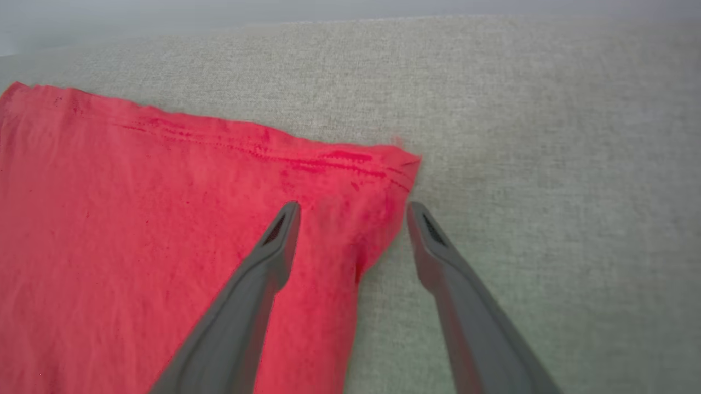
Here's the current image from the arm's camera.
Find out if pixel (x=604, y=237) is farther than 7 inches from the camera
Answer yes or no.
no
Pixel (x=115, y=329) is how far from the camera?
5.4 inches
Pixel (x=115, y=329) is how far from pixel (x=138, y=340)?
0.7 inches
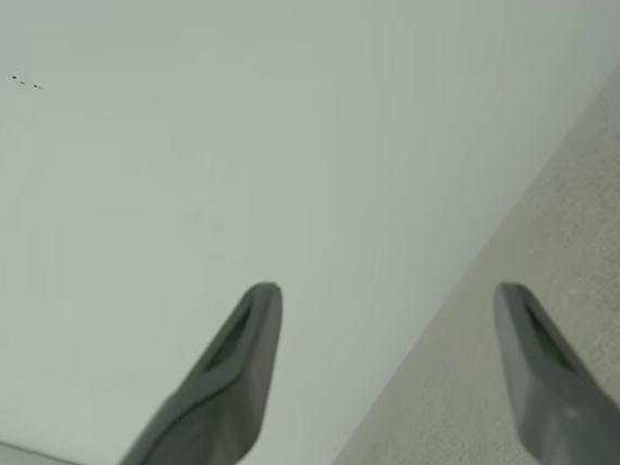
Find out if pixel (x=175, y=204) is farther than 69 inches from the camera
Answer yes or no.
no
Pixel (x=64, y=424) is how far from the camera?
41.2 inches
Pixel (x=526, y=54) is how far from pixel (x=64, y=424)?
39.9 inches
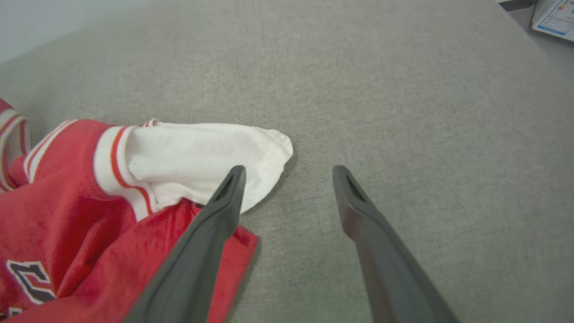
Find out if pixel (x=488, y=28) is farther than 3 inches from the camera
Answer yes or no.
yes
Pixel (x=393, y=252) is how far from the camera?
2.5 inches
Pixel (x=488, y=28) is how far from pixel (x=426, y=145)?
5.9 inches
